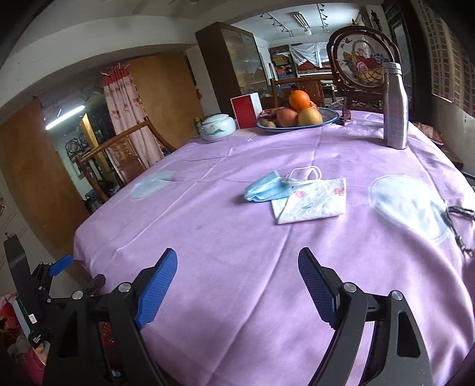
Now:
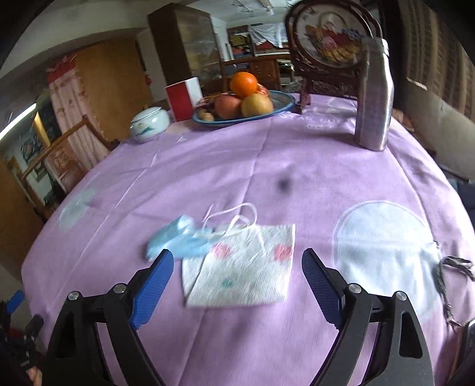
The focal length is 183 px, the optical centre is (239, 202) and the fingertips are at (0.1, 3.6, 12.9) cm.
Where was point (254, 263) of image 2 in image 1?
[322, 197]
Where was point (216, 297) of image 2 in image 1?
[300, 214]
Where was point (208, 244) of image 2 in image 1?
[291, 189]
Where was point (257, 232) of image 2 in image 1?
[322, 183]
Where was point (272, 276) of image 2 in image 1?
[335, 201]
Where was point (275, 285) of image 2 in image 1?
[338, 205]
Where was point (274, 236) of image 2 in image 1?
[333, 184]
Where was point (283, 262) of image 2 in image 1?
[341, 194]
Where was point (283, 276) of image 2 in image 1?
[342, 201]
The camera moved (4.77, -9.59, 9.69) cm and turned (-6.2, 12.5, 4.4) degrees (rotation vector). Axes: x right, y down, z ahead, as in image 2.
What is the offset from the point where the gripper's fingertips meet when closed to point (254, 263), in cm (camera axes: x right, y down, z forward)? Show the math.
Same point in image 1: (322, 197)
Lens distortion: small
With the camera's turn undone = (322, 197) rotated by (6.2, -12.5, -4.4) degrees = (277, 174)
Shift in y = 174 - 263 = -89 px
Pixels from centre = 174 - 202 = -28 px
Depth = (focal length × move down - pixels from centre × move ahead) / shift = (183 × (-9.59) - (-28) × 9.69) / (-89) = (-1754.97 - (-271.32)) / (-89) = -1483.65 / (-89) = 16.7 cm
Right of the camera ≈ 1.4 cm
Down from the camera ≈ 5.8 cm
Offset = (right, down, depth) - fingertips = (1.4, 5.8, 16.7) - (0.1, 3.6, 12.9) = (1.3, 2.2, 3.8) cm
Is that point where the fingertips would close? no
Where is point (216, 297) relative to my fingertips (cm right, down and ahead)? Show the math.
Same point in image 1: (300, 214)
Lens distortion: too large to triangulate
Estimated depth ≈ 14.2 cm
Right of the camera ≈ -2.0 cm
Down from the camera ≈ 8.2 cm
Offset = (right, down, depth) - fingertips = (-2.0, 8.2, 14.2) - (0.1, 3.6, 12.9) = (-2.1, 4.6, 1.3) cm
Is that point where the fingertips would close? no
